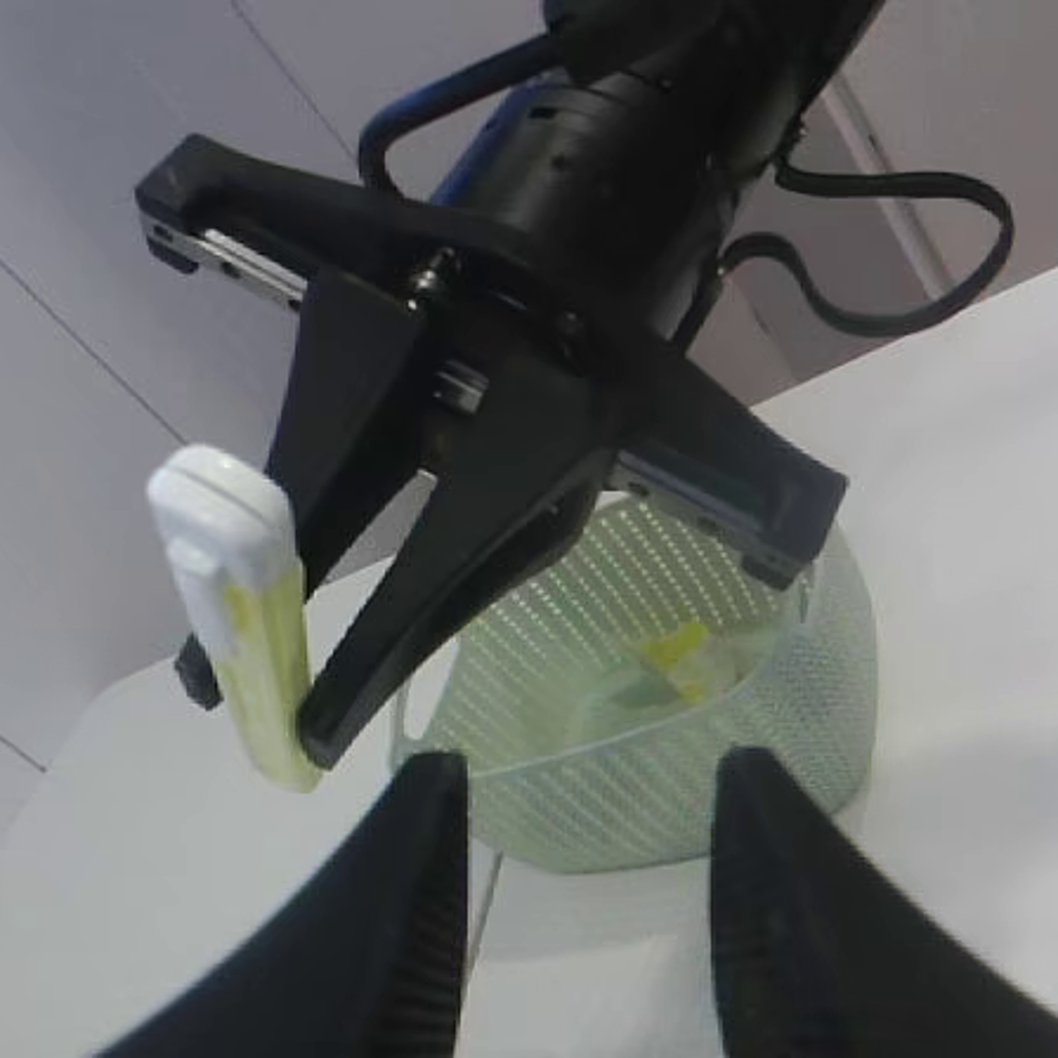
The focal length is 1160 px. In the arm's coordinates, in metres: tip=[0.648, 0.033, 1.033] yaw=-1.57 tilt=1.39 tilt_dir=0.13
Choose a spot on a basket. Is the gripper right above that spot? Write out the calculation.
Basket: at (619, 801)
Spot straight below the gripper: below the picture
Error right in the picture ≈ -0.130 m
Error up in the picture ≈ 0.238 m
Picture right, in the arm's axes = (cos(yaw), sin(yaw)) = (cos(-1.57), sin(-1.57)) = (0.001, -1.000)
Picture up, in the arm's axes = (-sin(yaw), cos(yaw)) = (1.000, 0.001)
Move = error right × picture right + error up × picture up = -0.130 × (0.001, -1.000) + 0.238 × (1.000, 0.001) = (0.238, 0.130) m
Target = tip + move = (0.648, 0.033) + (0.238, 0.130) = (0.886, 0.163) m
Distance to move = √(0.238² + 0.130²) = 0.271 m
Lined up (within 0.02 m)? 0.271 ≥ 0.02, so no
